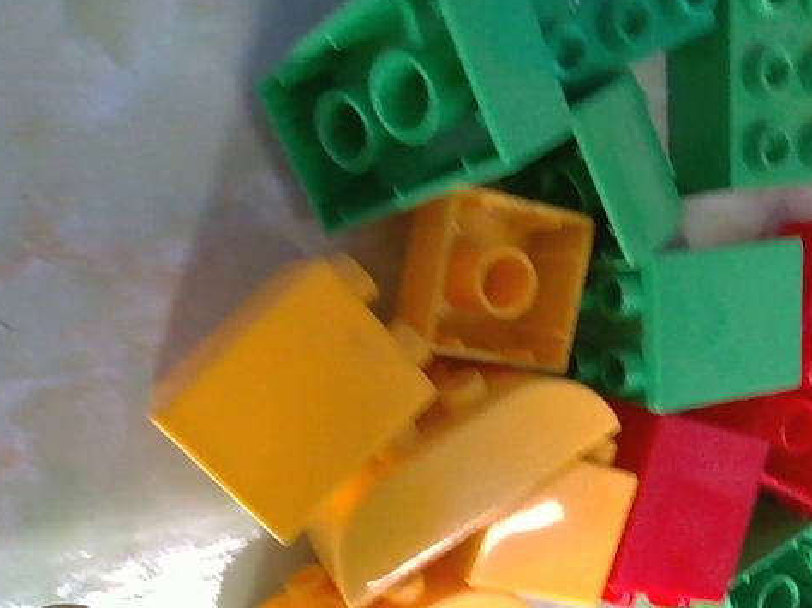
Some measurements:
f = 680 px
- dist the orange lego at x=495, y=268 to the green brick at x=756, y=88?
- 7.2 cm.
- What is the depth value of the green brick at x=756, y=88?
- 14.4 cm.
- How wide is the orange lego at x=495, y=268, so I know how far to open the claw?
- 3.6 cm.
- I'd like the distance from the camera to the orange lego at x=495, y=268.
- 13.4 cm.
